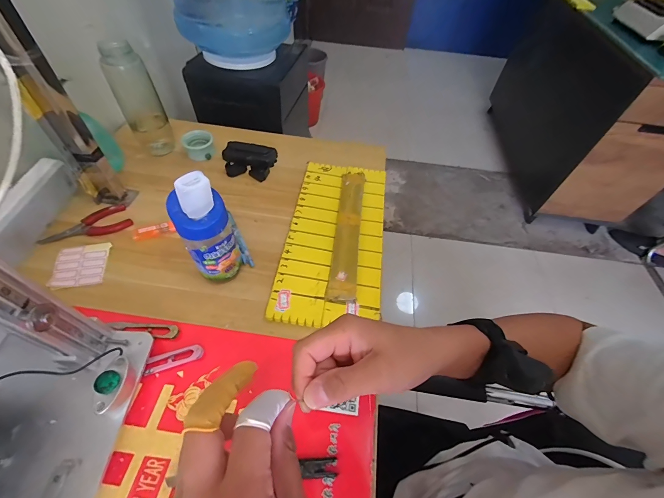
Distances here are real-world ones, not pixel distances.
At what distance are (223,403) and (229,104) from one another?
29.84 inches

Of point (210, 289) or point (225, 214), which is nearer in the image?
point (225, 214)

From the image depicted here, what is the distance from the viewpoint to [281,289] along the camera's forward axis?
442 mm

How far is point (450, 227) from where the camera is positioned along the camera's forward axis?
1.479 m

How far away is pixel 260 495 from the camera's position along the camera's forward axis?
15.6cm

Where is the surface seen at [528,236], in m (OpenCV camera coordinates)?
(0.961, -0.060, 1.439)

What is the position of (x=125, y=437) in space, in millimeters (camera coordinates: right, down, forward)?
(-231, 211, 328)

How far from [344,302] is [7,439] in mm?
398

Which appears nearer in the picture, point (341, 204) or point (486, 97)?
point (341, 204)

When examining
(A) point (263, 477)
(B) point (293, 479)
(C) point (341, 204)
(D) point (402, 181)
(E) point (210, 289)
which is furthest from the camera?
(D) point (402, 181)

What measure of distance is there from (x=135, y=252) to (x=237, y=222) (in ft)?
0.548

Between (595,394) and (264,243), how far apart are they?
45.6cm

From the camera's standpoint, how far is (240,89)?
72.4cm

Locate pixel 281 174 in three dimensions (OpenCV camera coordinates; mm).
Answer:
(-105, -156, 614)

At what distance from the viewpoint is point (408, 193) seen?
64.69 inches

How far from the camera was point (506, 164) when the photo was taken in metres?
1.933

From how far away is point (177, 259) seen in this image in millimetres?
480

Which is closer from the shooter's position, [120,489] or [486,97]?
[120,489]

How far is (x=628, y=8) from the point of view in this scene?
3.530 ft

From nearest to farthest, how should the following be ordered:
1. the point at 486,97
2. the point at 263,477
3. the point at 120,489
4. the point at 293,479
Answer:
the point at 263,477 → the point at 293,479 → the point at 120,489 → the point at 486,97

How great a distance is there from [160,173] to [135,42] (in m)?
0.358

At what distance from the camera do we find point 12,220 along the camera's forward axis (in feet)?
1.408

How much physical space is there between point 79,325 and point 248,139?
0.466m
